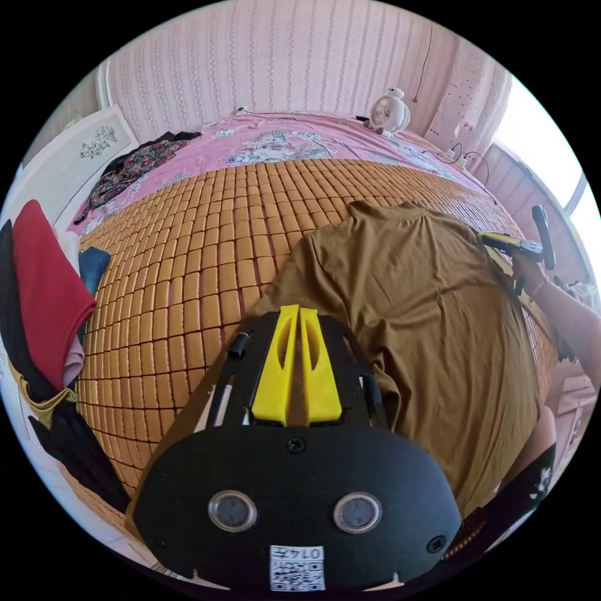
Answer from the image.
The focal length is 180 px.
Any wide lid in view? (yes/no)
No.
Compare the depth of pixel (402, 200) and pixel (406, 422). Which is farther?
pixel (402, 200)
How far is pixel (437, 221) located from pixel (410, 375) (centimetres)? Leave out the unit.
28.8
At which pixel can you see a tan checkered mat, and how far away, in centimetres?
(207, 250), 19.4 centimeters
